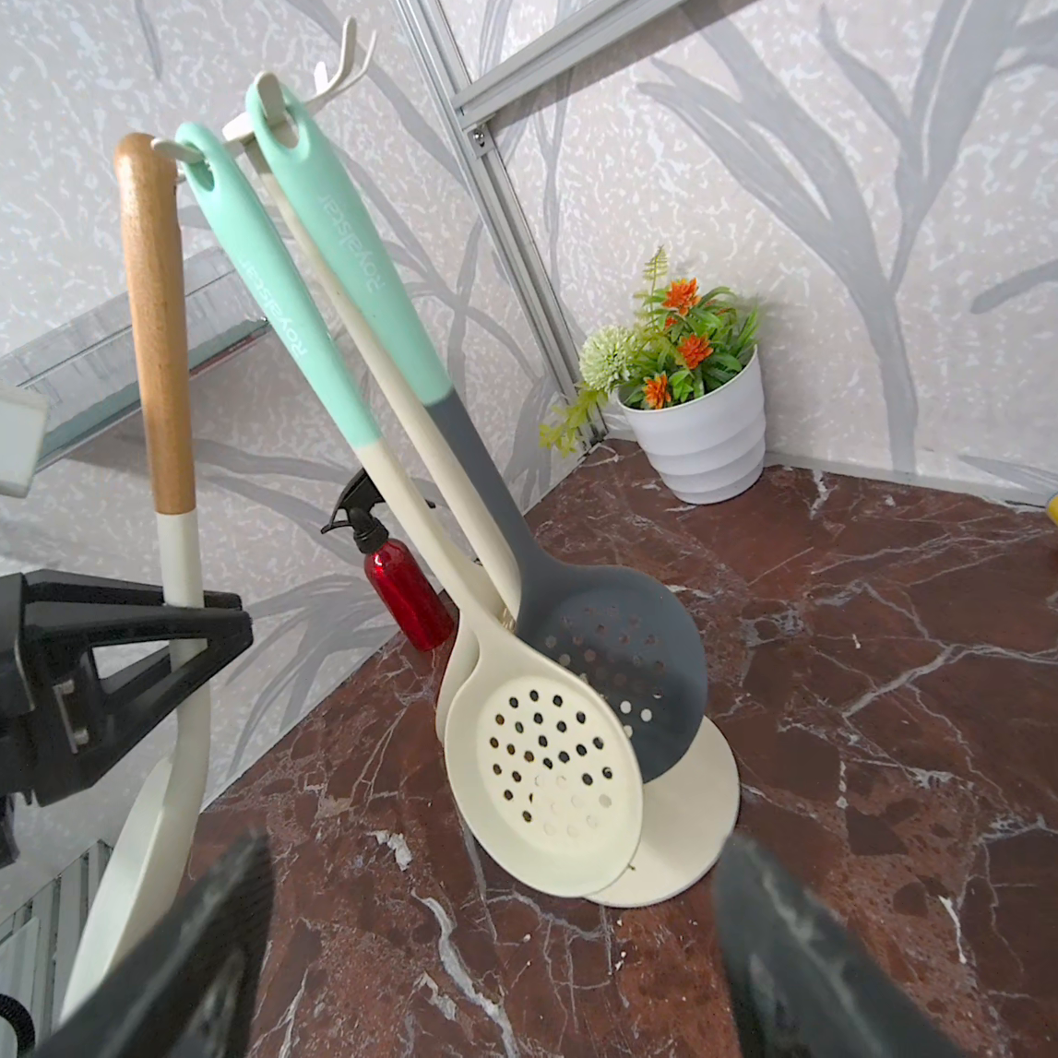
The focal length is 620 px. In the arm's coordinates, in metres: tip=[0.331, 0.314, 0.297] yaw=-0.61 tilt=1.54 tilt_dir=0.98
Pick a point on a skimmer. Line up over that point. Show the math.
Skimmer: pixel (160, 333)
Spot straight below the gripper: below the picture
Offset right in the picture ≈ -0.091 m
Offset up in the picture ≈ 0.161 m
Picture right, in the arm's axes = (cos(yaw), sin(yaw)) = (cos(-0.61), sin(-0.61)) = (0.820, -0.573)
Picture up, in the arm's axes = (-sin(yaw), cos(yaw)) = (0.573, 0.820)
Move = offset right × picture right + offset up × picture up = -0.091 × (0.820, -0.573) + 0.161 × (0.573, 0.820) = (0.018, 0.184) m
Goal = tip + move = (0.331, 0.314) + (0.018, 0.184) = (0.349, 0.498) m
Distance to move = √(0.018² + 0.184²) = 0.185 m
Lined up before moving (within 0.02 m)? 0.185 ≥ 0.02, so no
